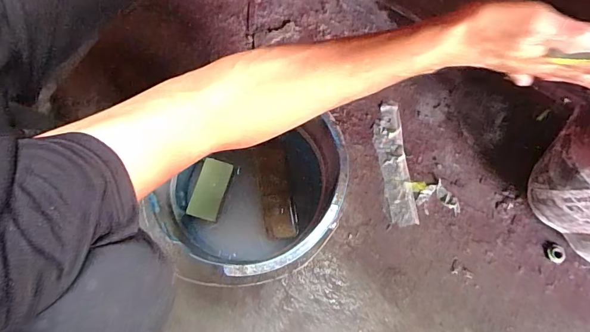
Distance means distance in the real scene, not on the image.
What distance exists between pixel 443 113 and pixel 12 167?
73.9 centimetres

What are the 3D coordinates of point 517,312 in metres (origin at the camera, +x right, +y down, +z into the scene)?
(0.393, 0.259, 0.675)

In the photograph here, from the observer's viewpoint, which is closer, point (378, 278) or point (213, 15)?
point (378, 278)

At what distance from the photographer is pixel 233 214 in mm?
608

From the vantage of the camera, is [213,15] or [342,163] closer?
[342,163]

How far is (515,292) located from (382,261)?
24.3 centimetres

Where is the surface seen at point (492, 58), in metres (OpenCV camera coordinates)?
(0.180, -0.098, 0.349)

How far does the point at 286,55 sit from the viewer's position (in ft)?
1.156

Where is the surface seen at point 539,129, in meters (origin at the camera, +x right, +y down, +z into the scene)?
(0.483, -0.072, 0.756)

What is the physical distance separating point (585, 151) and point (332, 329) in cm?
46.0

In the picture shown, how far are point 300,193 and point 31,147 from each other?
0.417 m

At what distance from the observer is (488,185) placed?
756 mm

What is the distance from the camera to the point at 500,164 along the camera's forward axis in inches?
29.99

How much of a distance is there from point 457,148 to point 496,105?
0.120 metres

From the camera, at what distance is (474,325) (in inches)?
26.41

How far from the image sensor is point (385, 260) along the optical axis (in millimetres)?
698

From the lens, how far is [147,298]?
0.931 ft

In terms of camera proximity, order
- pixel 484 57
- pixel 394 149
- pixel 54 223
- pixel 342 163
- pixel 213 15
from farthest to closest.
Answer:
pixel 213 15 → pixel 394 149 → pixel 342 163 → pixel 484 57 → pixel 54 223

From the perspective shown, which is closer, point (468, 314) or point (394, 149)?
point (468, 314)

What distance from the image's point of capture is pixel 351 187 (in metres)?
0.733

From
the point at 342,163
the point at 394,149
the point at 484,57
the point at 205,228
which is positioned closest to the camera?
the point at 484,57

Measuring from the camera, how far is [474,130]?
0.782 metres

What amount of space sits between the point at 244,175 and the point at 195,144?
0.295 m
